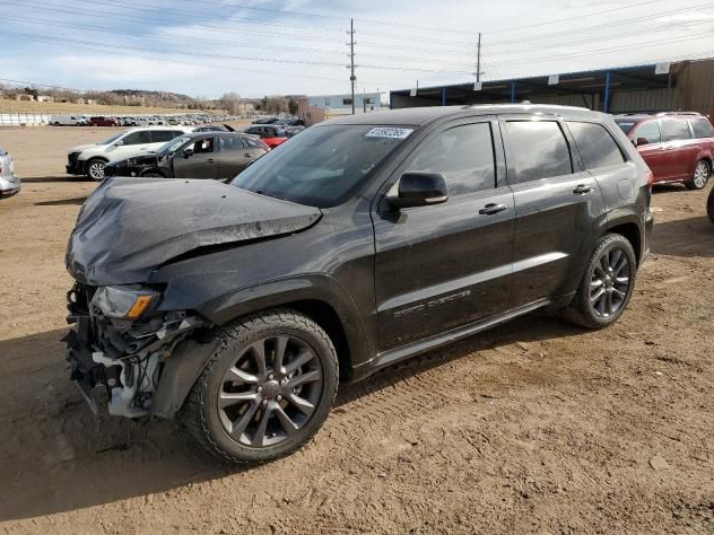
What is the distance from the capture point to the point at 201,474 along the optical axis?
9.57 feet

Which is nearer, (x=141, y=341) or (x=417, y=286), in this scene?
(x=141, y=341)

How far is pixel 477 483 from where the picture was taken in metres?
2.80

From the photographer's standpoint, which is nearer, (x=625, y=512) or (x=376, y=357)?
(x=625, y=512)

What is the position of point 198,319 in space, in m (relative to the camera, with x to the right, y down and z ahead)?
(-0.73, 0.24, 2.61)

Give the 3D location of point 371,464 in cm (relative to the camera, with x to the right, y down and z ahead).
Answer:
(7, 104, 297)

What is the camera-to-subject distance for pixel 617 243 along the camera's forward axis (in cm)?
459

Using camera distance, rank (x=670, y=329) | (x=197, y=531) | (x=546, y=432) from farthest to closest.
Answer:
(x=670, y=329) > (x=546, y=432) > (x=197, y=531)

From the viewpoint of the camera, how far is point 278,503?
2.69m

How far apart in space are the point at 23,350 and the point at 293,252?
275 centimetres

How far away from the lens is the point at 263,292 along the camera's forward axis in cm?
275

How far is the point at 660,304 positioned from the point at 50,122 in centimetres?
8645

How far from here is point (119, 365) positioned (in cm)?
271

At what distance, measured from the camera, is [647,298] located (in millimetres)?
5503

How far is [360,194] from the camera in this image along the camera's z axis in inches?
127

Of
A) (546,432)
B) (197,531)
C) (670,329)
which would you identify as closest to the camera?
(197,531)

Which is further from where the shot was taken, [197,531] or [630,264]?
[630,264]

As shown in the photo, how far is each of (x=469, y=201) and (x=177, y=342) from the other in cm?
200

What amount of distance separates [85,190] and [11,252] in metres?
7.88

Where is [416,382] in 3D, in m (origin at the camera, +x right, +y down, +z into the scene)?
(0.41, 0.78, 3.86)

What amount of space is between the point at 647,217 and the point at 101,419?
14.9 ft

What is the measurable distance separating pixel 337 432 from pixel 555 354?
1929 mm

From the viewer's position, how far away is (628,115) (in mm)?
13538
